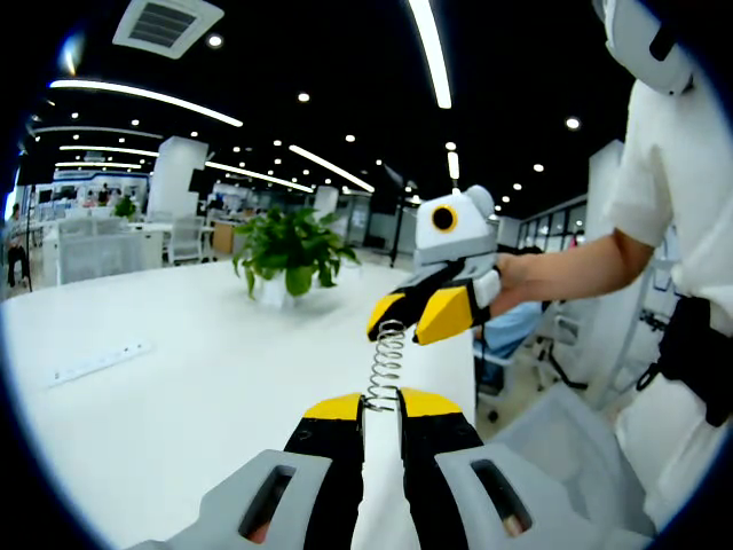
The segment joining point (258, 308) and the potted plant @ (286, 246) has a length of 0.204 m.
The segment joining point (288, 375) and point (512, 327) has a length of 0.944 m.
The segment joining point (359, 424) and point (554, 237) has a length of 5.624 m.
The segment joining point (258, 182) and point (277, 395) has a length of 6.350 m.
Seen from the camera, the potted plant @ (286, 246) lies at a depth of 0.603 m.
